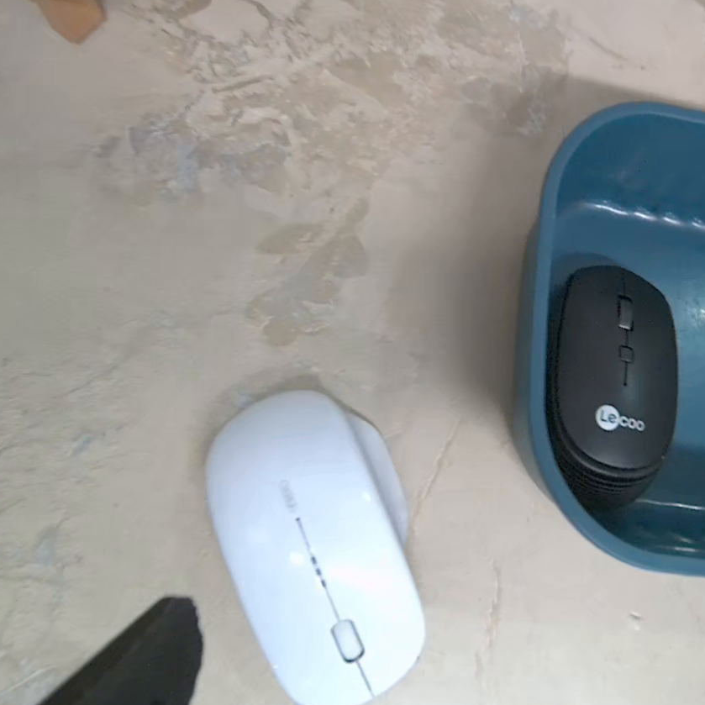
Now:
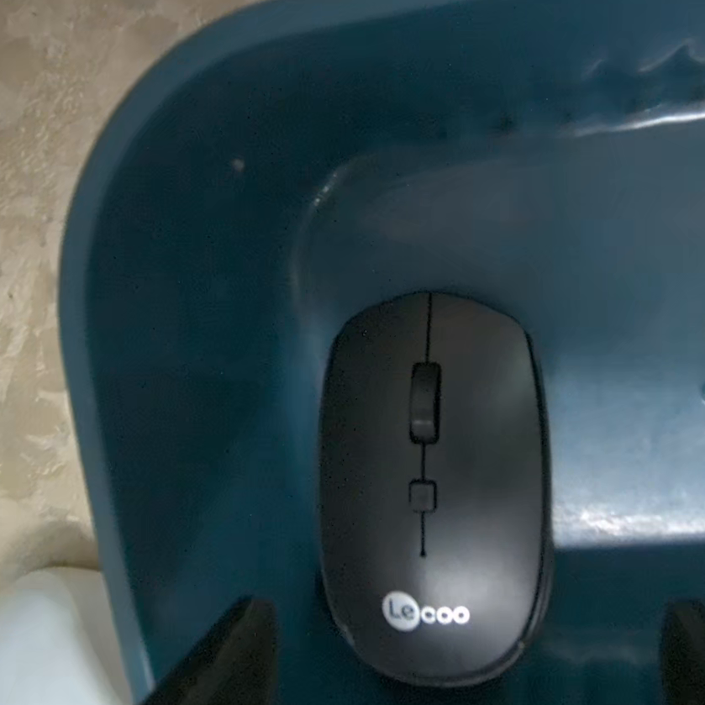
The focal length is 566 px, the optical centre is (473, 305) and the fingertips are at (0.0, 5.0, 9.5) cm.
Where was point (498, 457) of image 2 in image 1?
[658, 352]
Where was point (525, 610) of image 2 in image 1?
[664, 442]
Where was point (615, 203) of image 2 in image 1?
[699, 260]
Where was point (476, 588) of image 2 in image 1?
[647, 413]
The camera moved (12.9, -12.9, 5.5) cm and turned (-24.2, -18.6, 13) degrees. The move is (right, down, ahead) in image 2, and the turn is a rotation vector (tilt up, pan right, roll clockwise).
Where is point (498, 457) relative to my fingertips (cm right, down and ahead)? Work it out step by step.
In image 1: (658, 352)
Lens distortion: small
Without the rotation = (658, 352) rotated by (24.2, 18.6, -13) degrees = (900, 7)
Parallax in y = 7 - 457 = -450 px
Pixels from centre = 7 - 305 = -298 px
Depth = (focal length * move down - pixels from centre * move ahead) / parallax = (566 * (-12.9) - (-298) * 5.5) / (-450) = (-7301.4 - (-1639)) / (-450) = -5662.4 / (-450) = 12.6 cm
Right of the camera: about 0.6 cm
Down from the camera: about 3.2 cm
Offset = (right, down, depth) - fingertips = (0.6, 3.2, 12.6) - (0.0, 5.0, 9.5) = (0.6, -1.8, 3.1) cm
Is that point where the fingertips would close? no
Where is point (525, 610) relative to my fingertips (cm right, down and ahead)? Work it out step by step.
In image 1: (664, 442)
Lens distortion: small
Without the rotation = (664, 442) rotated by (24.2, 18.6, -13) degrees = (909, 121)
Parallax in y = 121 - 610 = -489 px
Pixels from centre = 121 - 305 = -184 px
Depth = (focal length * move down - pixels from centre * move ahead) / parallax = (566 * (-12.9) - (-184) * 5.5) / (-489) = (-7301.4 - (-1012)) / (-489) = -6289.4 / (-489) = 12.9 cm
Right of the camera: about 1.2 cm
Down from the camera: about 6.5 cm
Offset = (right, down, depth) - fingertips = (1.2, 6.5, 12.9) - (0.0, 5.0, 9.5) = (1.2, 1.5, 3.4) cm
Is that point where the fingertips would close? no
